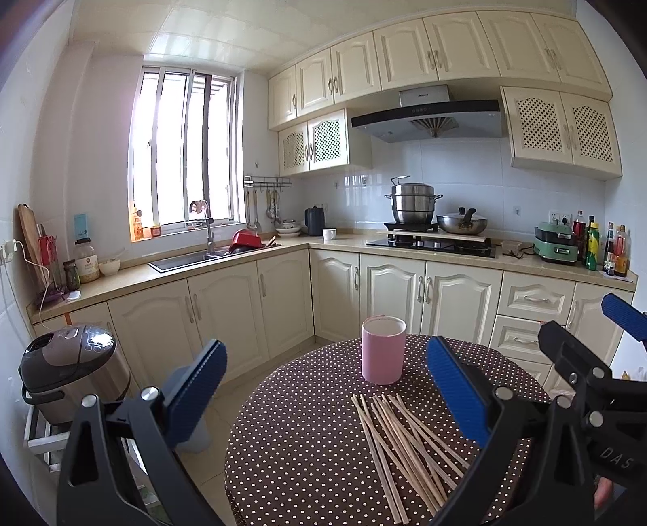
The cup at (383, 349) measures 8.1 cm across.
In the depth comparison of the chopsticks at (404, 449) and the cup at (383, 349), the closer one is the chopsticks.
